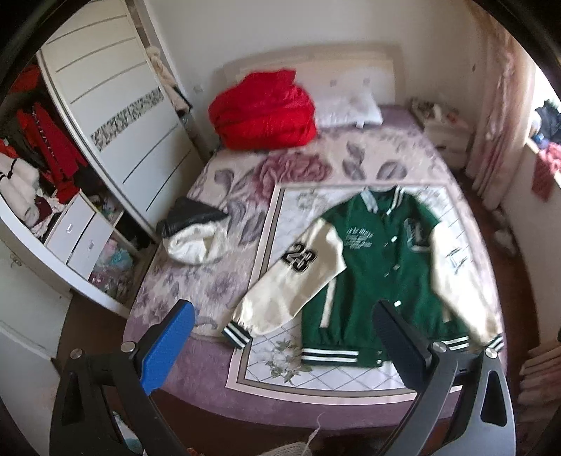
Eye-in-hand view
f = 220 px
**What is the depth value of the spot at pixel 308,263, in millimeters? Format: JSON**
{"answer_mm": 717}

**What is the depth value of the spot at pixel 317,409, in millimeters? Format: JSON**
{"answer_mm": 433}

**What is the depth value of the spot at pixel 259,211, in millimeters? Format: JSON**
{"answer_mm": 914}

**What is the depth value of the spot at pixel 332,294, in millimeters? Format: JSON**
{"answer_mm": 623}

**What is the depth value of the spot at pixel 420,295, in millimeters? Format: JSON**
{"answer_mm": 535}

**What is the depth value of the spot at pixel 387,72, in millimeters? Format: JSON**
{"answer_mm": 1095}

